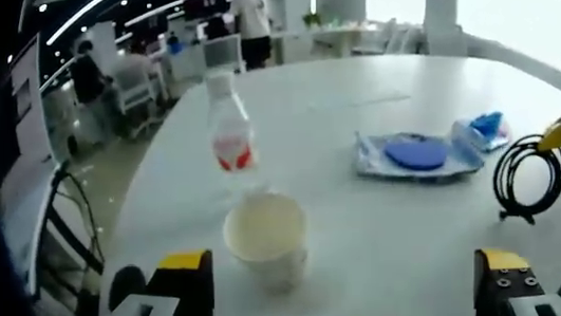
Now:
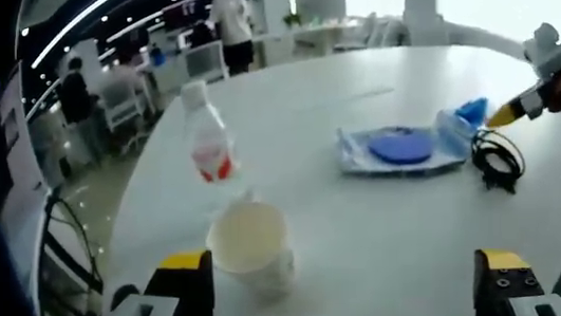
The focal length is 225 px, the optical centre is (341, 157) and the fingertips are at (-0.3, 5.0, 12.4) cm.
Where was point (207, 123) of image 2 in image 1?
[231, 112]
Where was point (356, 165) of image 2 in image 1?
[371, 167]
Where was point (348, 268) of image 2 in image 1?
[358, 266]
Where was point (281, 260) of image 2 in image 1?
[295, 252]
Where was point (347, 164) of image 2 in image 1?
[363, 166]
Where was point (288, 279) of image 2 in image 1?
[300, 272]
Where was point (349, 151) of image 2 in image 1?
[365, 153]
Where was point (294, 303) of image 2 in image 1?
[302, 296]
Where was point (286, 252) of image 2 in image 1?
[303, 244]
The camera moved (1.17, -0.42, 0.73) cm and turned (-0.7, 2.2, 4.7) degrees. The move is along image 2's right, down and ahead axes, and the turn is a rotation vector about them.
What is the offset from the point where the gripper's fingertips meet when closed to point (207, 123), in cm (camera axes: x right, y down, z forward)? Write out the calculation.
Same point in image 1: (231, 112)
Lens distortion: too large to triangulate
Depth by eye ~ 21.0 cm
Right of the camera ~ -14.5 cm
Down from the camera ~ -3.7 cm
Offset = (right, down, depth) - fingertips = (-14.5, -3.7, 21.0) - (-0.3, 5.0, 12.4) = (-14.2, -8.7, 8.6) cm
Would closing now pinch that exact spot? no
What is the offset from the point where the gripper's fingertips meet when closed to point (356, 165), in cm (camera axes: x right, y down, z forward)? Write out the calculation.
Same point in image 1: (371, 167)
Lens distortion: small
Without the rotation = (371, 167) rotated by (0.7, -2.2, -4.7) degrees = (363, 162)
Shift in x = 363 - 356 = 7 px, too small to triangulate
Depth by eye ~ 32.8 cm
Right of the camera = (x - centre x) * depth / focal length = (356 - 341) * 32.8 / 225 = 2.2 cm
Down from the camera = (y - centre y) * depth / focal length = (165 - 157) * 32.8 / 225 = 1.2 cm
Offset = (right, down, depth) - fingertips = (2.2, 1.2, 32.8) - (-0.3, 5.0, 12.4) = (2.5, -3.8, 20.4) cm
Would closing now pinch that exact spot? no
